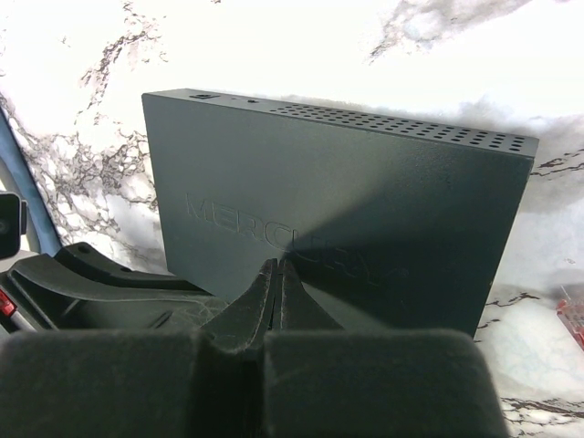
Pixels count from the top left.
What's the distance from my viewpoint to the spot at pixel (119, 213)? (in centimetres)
about 26.9 centimetres
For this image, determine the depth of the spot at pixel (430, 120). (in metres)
about 0.122 metres
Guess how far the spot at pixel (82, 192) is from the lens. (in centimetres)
about 29.0 centimetres
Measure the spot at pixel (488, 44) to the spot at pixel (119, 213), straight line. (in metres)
about 0.255 metres
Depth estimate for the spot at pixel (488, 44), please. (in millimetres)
about 105 millimetres
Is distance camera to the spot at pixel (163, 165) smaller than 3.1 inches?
no
